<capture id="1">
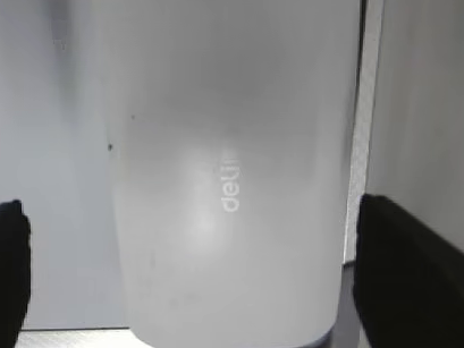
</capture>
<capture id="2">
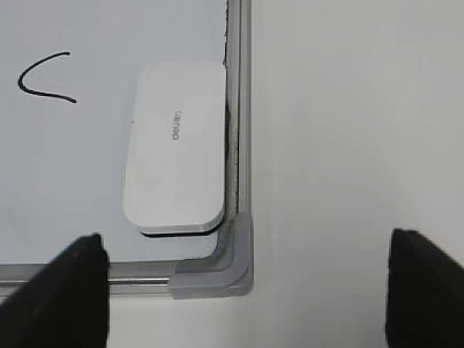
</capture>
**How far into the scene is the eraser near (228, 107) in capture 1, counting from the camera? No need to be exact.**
133 mm

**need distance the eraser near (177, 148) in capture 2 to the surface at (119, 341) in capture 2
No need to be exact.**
120 mm

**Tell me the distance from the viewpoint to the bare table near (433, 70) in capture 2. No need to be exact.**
431 mm

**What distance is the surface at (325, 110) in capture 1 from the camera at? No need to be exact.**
135 mm

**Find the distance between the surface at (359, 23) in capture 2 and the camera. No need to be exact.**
465 mm

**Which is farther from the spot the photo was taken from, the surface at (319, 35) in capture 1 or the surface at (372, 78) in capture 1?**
the surface at (372, 78) in capture 1

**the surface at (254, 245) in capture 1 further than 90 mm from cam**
yes

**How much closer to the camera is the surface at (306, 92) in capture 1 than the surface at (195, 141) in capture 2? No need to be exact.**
230 mm

